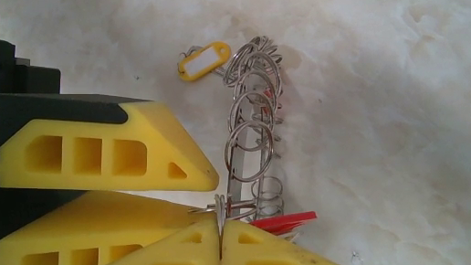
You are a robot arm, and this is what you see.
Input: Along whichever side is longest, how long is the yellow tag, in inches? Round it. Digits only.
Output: 2
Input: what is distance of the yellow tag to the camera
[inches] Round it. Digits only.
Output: 12
